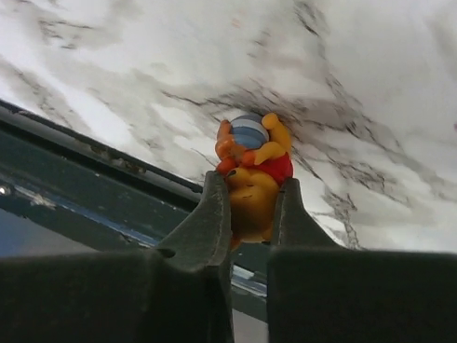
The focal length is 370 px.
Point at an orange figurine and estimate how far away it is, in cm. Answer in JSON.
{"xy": [252, 147], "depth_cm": 14.3}
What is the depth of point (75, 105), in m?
0.196
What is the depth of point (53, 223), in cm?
31.6
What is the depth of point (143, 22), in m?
0.145
